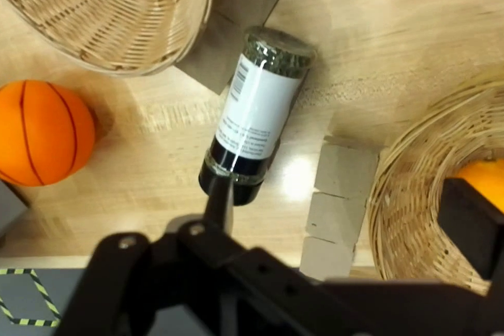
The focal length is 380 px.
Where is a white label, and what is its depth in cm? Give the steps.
Pixel: (261, 94)
Opposite edges: (239, 155), (269, 71)
Apparent size = sqrt((269 - 239)^2 + (155 - 71)^2) = 89 px
Physical size ≈ 6.2 cm
Depth = focal length * physical size / apparent size = 380 * 6.2 / 89 = 26.5 cm
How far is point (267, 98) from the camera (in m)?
0.24
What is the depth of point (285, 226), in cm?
34.5
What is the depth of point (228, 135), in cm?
26.1
